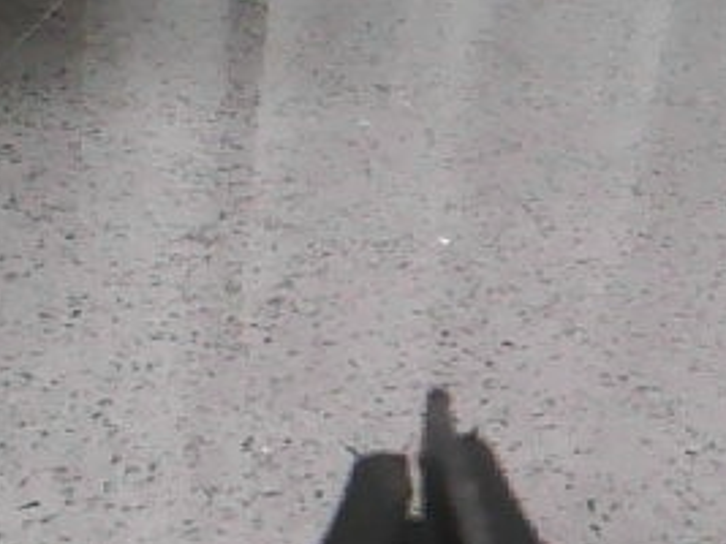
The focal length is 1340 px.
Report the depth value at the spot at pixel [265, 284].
About 33.3 cm.

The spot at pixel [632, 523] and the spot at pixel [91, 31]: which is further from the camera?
The spot at pixel [91, 31].

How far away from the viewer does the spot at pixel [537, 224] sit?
About 38.2 cm.

